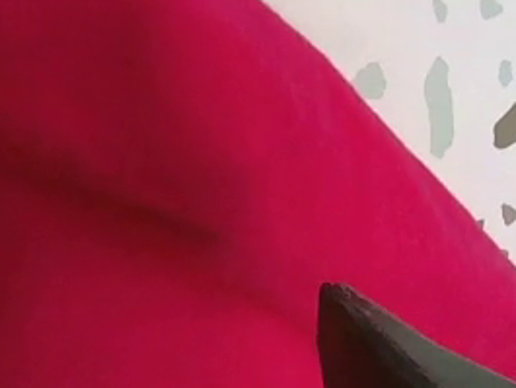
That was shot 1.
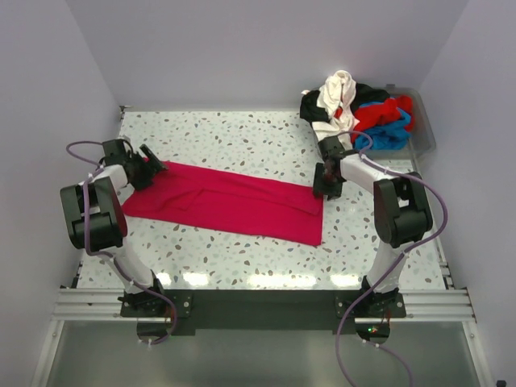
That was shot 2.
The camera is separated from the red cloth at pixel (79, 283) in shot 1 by 16.7 centimeters.
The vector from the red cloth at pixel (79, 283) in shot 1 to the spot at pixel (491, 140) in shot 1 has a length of 15.3 centimeters.
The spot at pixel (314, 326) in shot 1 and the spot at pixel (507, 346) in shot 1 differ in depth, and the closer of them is the spot at pixel (314, 326) in shot 1.
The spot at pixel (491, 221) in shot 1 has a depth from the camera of 27.3 centimeters.
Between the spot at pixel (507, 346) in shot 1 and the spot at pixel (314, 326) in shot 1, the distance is 7.0 centimeters.
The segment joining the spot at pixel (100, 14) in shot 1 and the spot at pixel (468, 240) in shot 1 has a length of 13.2 centimeters.
